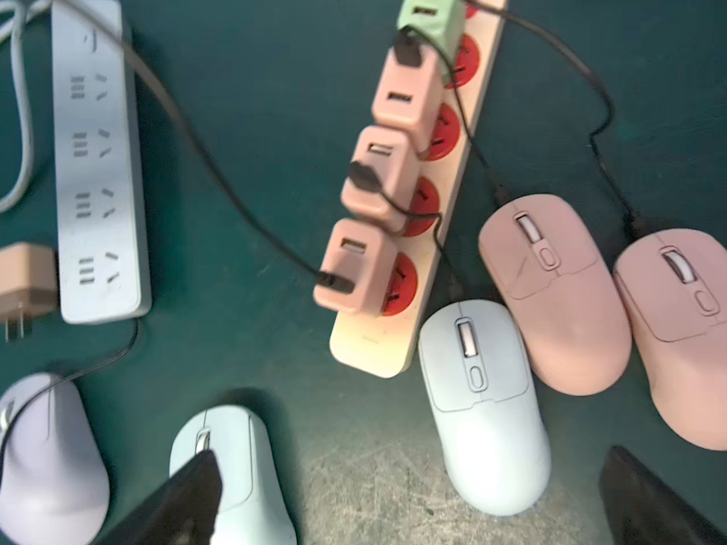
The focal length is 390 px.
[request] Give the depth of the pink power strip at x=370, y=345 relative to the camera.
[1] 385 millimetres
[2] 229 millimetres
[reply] 2
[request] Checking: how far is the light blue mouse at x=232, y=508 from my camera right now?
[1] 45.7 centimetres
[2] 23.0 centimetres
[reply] 2
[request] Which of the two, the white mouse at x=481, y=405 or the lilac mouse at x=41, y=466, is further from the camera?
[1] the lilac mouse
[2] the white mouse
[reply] 1
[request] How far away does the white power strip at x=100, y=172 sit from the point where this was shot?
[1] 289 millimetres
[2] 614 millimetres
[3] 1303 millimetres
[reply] 1
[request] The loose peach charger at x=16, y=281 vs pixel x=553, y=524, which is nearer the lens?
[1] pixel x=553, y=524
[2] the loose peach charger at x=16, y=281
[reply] 1
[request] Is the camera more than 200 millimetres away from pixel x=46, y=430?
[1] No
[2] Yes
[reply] 2
